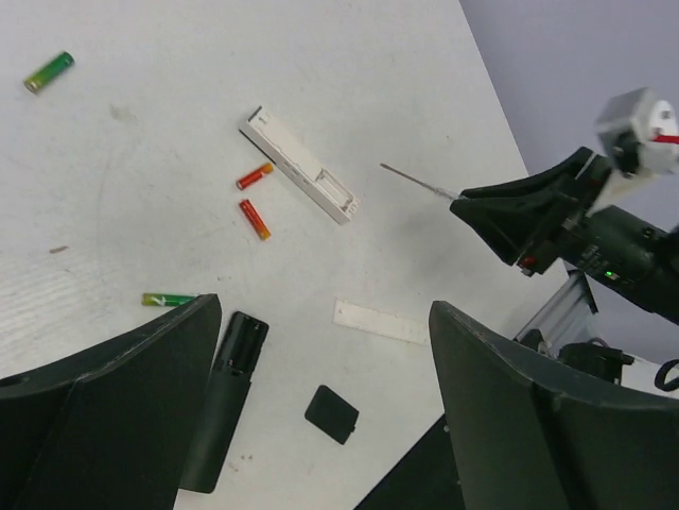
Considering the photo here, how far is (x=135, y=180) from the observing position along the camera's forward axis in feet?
1.18

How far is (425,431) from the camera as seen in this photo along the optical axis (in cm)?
50.1

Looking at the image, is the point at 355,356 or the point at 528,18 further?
the point at 528,18

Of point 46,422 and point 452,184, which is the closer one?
point 46,422

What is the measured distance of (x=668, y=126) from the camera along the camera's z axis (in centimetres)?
26.2

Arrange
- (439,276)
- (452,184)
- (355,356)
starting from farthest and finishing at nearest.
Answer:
(452,184), (439,276), (355,356)

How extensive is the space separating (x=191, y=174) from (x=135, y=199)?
0.185 feet

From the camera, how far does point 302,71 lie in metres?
0.49

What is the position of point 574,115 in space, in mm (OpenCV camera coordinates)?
(399, -243, 694)

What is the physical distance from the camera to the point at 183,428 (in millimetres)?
118

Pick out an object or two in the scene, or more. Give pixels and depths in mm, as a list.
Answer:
- batteries [49, 71]: 327 mm
- worktop [160, 139]: 378 mm

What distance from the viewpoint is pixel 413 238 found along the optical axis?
0.55 m

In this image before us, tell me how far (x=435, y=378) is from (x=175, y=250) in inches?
13.68

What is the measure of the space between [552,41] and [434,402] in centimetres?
60.2

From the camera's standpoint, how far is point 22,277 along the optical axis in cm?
30.1

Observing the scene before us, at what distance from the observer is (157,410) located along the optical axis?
3.99 inches

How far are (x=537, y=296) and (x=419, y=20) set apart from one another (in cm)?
48.2

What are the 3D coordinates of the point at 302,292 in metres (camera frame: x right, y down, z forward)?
(-0.036, 0.034, 0.436)
